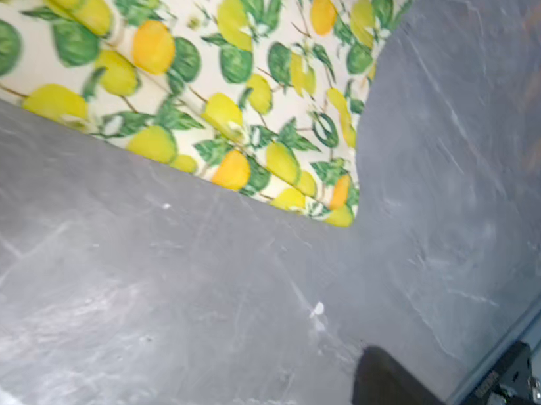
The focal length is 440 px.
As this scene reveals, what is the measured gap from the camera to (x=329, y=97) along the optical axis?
25.6cm

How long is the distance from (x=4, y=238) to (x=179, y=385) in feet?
0.345

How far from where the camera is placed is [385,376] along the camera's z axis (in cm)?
10.1

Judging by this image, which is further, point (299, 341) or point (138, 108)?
point (299, 341)

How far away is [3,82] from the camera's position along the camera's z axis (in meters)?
0.125

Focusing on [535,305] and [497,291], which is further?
[535,305]

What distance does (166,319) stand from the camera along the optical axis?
0.651 ft

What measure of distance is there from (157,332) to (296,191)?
95 mm

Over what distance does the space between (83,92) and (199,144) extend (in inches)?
2.25

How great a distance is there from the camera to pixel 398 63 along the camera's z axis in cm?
33.6

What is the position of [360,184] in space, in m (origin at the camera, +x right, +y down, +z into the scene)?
(0.054, -0.013, 0.310)

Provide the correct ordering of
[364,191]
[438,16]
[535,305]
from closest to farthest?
[364,191], [438,16], [535,305]

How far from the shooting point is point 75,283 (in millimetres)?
163

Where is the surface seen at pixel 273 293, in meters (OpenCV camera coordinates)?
(-0.001, 0.043, 0.253)

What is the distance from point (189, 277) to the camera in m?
0.206

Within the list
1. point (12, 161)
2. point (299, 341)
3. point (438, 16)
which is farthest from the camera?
point (438, 16)

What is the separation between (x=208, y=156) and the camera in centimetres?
19.3

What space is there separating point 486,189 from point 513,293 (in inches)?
4.76

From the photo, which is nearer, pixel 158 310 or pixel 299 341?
pixel 158 310

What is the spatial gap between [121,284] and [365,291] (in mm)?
187

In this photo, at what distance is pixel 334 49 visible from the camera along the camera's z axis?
0.257 m

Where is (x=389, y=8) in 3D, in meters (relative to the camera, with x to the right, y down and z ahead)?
(0.069, -0.110, 0.278)

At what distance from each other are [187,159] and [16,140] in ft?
0.235
